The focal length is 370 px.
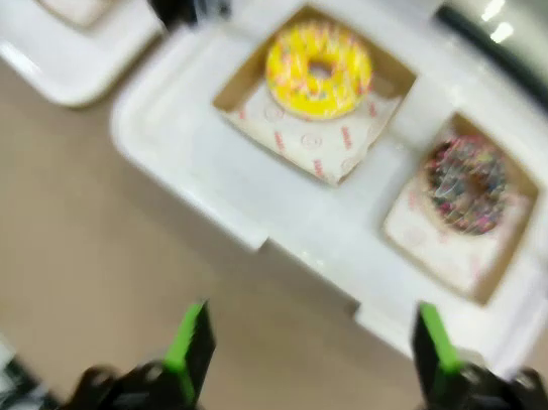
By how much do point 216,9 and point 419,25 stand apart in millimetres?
212

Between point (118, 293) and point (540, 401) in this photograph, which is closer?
point (540, 401)

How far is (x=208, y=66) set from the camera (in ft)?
1.066

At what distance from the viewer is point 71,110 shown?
12.87 inches

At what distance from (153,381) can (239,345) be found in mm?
230

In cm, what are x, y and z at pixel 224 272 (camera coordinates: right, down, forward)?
(-4.3, 5.9, 31.4)

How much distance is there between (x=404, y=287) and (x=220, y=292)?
164mm

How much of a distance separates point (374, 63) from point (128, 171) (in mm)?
251

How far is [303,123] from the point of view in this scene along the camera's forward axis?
12.64 inches

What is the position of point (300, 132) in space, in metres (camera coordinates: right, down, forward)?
(0.023, -0.064, 0.320)

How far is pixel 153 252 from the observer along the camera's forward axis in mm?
314

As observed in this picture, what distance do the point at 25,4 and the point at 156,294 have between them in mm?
395

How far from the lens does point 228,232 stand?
1.043 ft

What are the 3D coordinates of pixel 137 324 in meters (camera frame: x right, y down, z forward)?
(-0.125, 0.109, 0.307)

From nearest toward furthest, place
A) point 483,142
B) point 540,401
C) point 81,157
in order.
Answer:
1. point 540,401
2. point 483,142
3. point 81,157

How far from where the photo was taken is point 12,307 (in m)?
0.304

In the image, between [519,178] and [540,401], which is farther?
[519,178]

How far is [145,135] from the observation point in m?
0.310

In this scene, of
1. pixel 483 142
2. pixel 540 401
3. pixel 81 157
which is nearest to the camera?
pixel 540 401

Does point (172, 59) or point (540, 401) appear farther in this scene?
point (172, 59)

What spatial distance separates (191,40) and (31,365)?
0.366m

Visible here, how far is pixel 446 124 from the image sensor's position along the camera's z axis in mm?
298

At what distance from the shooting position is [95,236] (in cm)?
31.4
